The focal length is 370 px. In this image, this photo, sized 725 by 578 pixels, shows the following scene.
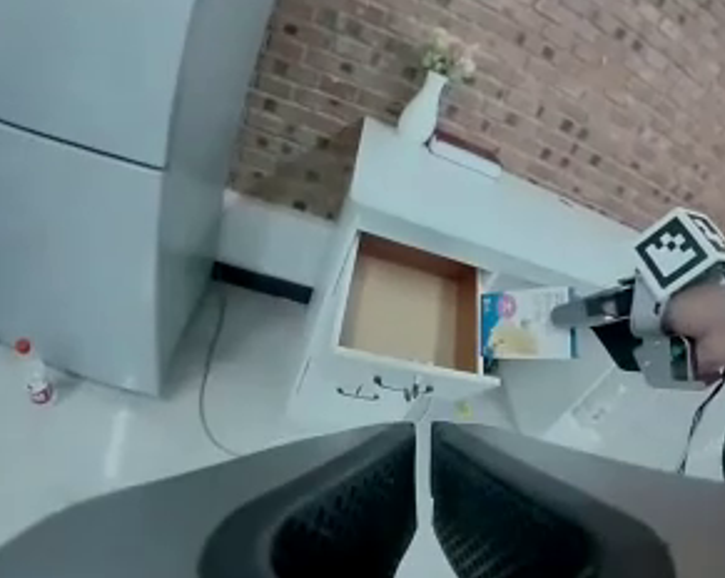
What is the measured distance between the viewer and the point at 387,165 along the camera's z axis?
82.0cm

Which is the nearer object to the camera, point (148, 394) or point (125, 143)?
point (125, 143)

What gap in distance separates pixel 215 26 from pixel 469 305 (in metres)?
0.76

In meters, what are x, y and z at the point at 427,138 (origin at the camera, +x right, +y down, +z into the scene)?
(0.189, -0.458, 1.068)

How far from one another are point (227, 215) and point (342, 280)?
791mm

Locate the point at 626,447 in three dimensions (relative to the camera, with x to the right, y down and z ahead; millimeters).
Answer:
(1195, 779, 1440)

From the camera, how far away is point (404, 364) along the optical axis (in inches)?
25.65

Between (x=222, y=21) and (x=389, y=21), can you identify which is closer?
(x=222, y=21)

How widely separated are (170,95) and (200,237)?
608mm

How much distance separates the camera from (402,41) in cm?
99.8

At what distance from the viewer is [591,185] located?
4.176 feet

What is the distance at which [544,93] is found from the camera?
1.07 meters

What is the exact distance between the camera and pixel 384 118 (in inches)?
45.32

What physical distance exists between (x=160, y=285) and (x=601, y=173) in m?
1.51

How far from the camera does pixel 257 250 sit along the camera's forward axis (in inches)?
56.29

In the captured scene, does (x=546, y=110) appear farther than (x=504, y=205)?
Yes

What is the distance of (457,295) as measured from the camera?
2.974 ft

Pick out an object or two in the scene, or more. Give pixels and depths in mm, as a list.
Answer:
- box (521, 322): 449 mm
- drawer (404, 307): 866 mm
